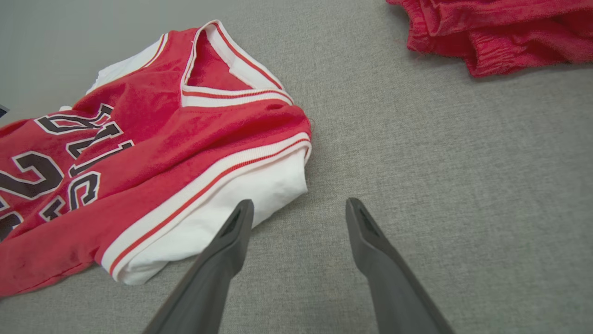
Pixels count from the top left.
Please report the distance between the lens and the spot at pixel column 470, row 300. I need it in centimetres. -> 10.2 cm
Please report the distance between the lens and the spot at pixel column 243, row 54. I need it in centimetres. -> 19.7 cm
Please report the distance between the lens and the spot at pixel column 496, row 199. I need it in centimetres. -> 11.5 cm
